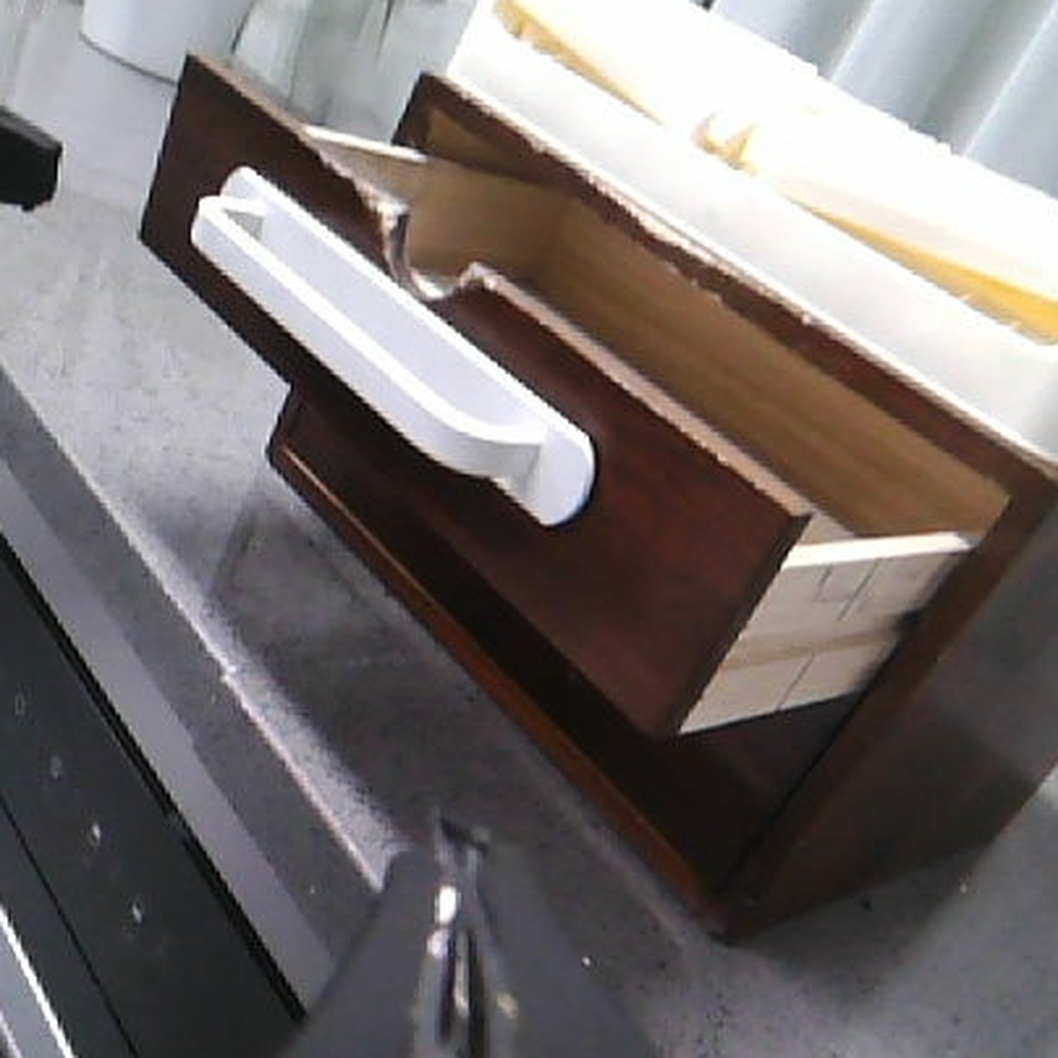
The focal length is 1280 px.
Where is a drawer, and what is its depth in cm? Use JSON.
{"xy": [784, 501], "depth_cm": 32.4}
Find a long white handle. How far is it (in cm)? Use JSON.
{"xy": [436, 386], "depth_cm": 40.2}
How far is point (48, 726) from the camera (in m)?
0.620
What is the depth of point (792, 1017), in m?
0.468
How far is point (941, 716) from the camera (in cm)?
46.1
